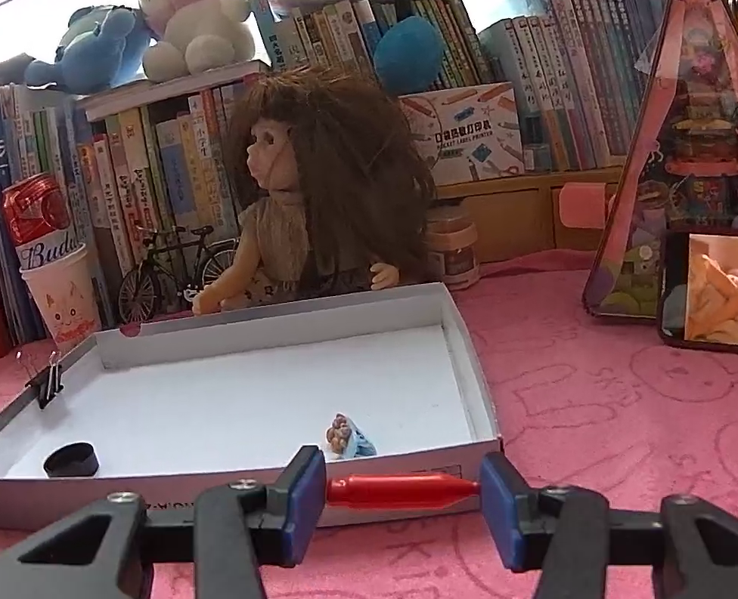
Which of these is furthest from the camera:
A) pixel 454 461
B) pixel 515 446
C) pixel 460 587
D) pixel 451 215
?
pixel 451 215

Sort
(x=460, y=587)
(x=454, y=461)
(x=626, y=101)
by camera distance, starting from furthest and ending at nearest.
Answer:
(x=626, y=101) > (x=454, y=461) > (x=460, y=587)

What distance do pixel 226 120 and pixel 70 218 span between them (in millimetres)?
196

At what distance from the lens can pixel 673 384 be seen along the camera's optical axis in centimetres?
29.6

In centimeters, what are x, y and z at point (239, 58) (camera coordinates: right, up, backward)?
(-14.7, 27.1, -58.3)

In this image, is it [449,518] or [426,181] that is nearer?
[449,518]

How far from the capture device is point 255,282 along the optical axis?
20.31 inches

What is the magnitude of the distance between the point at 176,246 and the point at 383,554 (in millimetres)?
468

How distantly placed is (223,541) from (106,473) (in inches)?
10.39

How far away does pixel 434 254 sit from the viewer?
0.51 meters

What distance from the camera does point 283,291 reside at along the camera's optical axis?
510 mm

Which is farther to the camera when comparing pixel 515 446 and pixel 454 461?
pixel 515 446

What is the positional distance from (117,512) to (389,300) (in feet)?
1.19

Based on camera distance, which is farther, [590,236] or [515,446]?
[590,236]

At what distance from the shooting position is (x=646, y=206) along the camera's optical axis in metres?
0.37

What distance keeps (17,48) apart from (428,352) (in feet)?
2.64

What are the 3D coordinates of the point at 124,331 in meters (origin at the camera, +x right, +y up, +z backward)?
(-0.210, -0.026, -0.453)

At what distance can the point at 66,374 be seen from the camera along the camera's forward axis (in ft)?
1.31

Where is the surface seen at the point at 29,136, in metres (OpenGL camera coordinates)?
(-0.386, 0.188, -0.539)

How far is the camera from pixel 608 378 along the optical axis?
32.0 cm

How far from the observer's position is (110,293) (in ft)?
1.99

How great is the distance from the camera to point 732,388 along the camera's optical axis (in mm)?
278

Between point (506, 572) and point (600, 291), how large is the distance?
0.26 m
